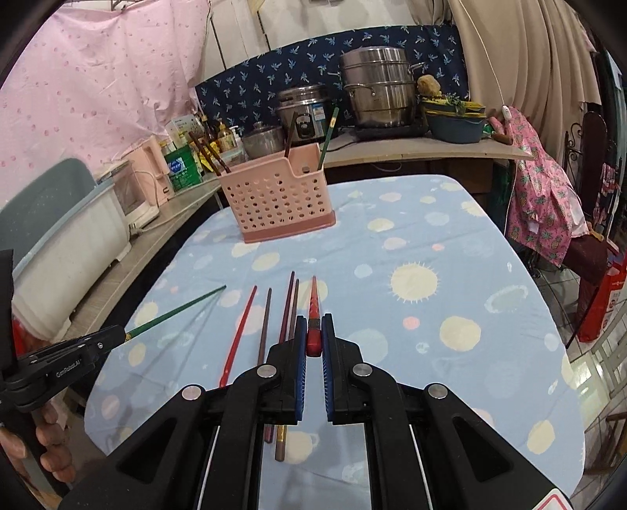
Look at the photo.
which is deeper the point at x=284, y=232 or the point at x=226, y=209

the point at x=226, y=209

which is deeper the point at x=324, y=450 or the pink perforated plastic utensil basket located at x=274, y=203

the pink perforated plastic utensil basket located at x=274, y=203

which is deeper the point at x=287, y=199 or the point at x=301, y=425

the point at x=287, y=199

which is deeper the point at x=151, y=191 or the point at x=210, y=271

the point at x=151, y=191

Not the pixel distance, the real one: how far is the point at x=151, y=191 from the pink perforated plastic utensil basket located at x=274, y=203?

0.563 metres

